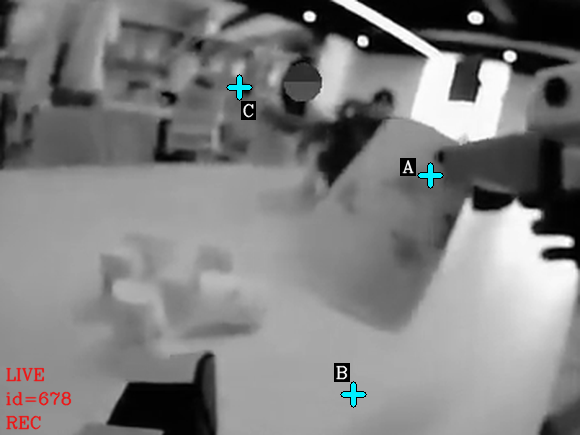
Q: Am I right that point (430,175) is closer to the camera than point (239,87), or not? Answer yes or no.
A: yes
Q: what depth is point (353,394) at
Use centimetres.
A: It's about 32.5 centimeters away.
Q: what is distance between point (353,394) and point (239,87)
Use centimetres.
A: Straight line: 512.7 centimeters.
